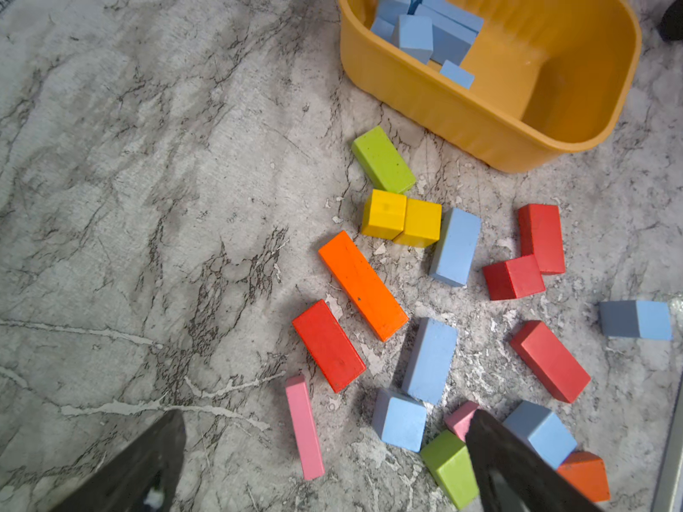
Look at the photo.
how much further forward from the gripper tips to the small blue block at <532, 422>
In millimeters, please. 80 millimeters.
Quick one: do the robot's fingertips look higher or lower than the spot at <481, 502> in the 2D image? Higher.
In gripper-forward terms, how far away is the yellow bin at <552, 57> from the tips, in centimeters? 28.3 centimeters.
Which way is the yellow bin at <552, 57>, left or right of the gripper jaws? Right.
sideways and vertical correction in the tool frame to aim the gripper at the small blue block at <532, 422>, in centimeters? 16.0 centimeters right and 11.3 centimeters down.
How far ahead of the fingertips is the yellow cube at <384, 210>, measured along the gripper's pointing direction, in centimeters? 15.7 centimeters.
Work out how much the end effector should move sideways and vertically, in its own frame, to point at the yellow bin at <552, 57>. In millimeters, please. 234 millimeters right and 128 millimeters up.
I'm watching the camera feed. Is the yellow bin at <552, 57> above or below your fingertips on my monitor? Above.
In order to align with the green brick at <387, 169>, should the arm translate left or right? Right.
